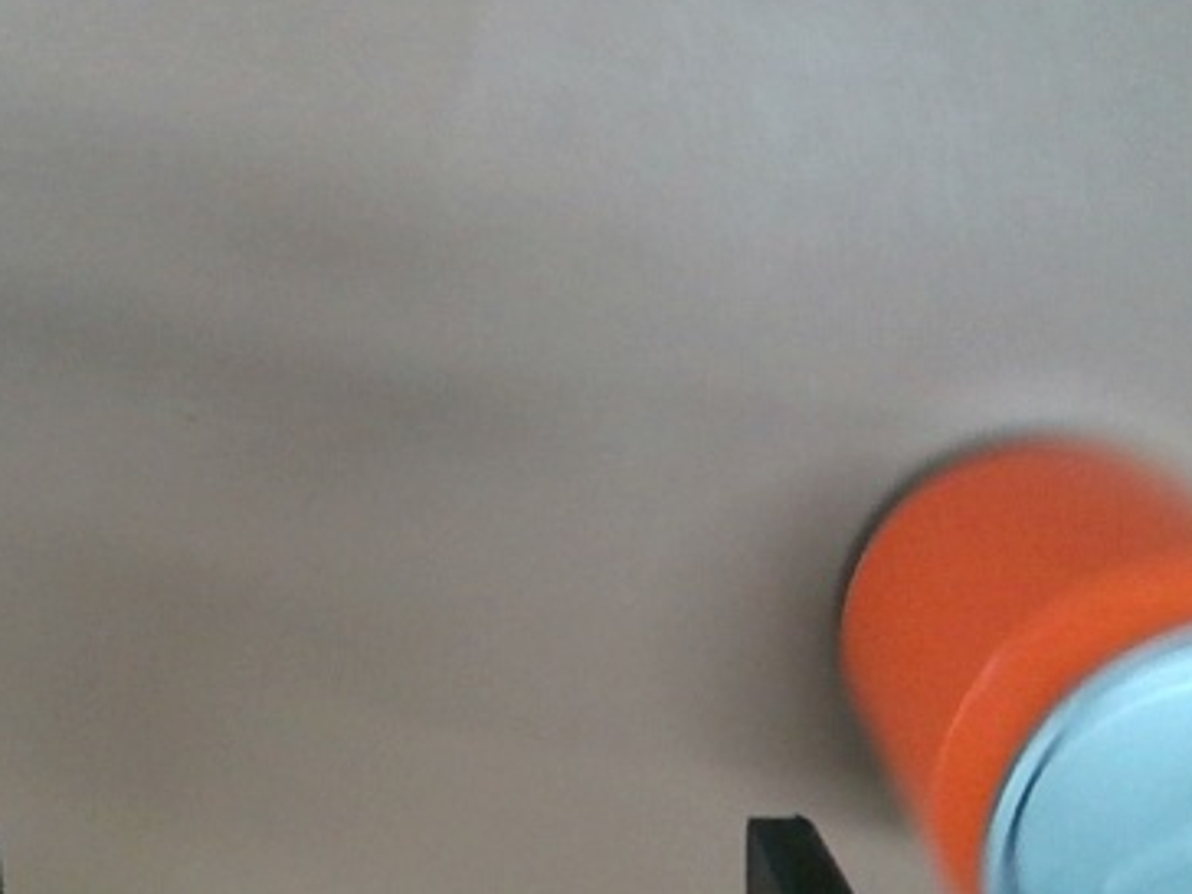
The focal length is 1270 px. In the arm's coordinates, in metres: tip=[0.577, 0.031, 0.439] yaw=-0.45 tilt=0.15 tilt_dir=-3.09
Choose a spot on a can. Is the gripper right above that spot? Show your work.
Can: pixel (1170, 731)
Spot straight below the gripper: (546, 333)
Offset right in the picture ≈ 0.205 m
Offset up in the picture ≈ -0.096 m
Picture right, in the arm's axes = (cos(yaw), sin(yaw)) = (cos(-0.45), sin(-0.45)) = (0.900, -0.435)
Picture up, in the arm's axes = (-sin(yaw), cos(yaw)) = (0.435, 0.900)
Move = offset right · picture right + offset up · picture up = 0.205 · (0.900, -0.435) + (-0.096) · (0.435, 0.900) = (0.143, -0.176) m
Target = tip + move = (0.577, 0.031) + (0.143, -0.176) = (0.720, -0.145) m
Distance to move = √(0.143² + (-0.176)²) = 0.227 m
Lined up (within 0.02 m)? 0.227 ≥ 0.02, so no
